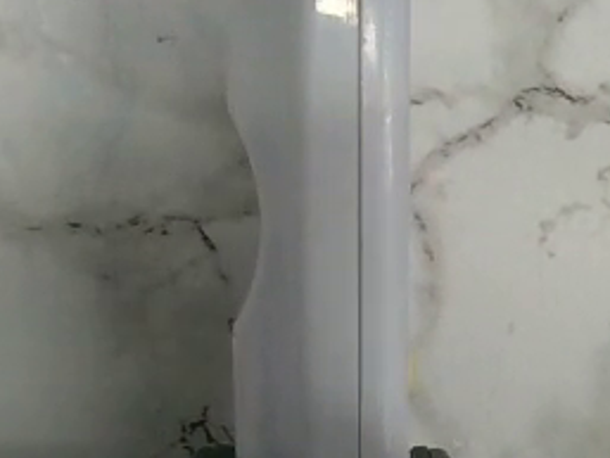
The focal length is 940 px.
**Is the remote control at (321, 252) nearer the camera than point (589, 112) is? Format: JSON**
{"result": true}

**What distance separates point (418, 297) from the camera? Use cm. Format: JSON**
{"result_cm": 17.6}

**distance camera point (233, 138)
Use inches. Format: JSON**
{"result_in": 6.2}

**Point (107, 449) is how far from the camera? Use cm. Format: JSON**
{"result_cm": 15.1}

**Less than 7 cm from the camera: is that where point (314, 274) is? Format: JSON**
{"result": false}

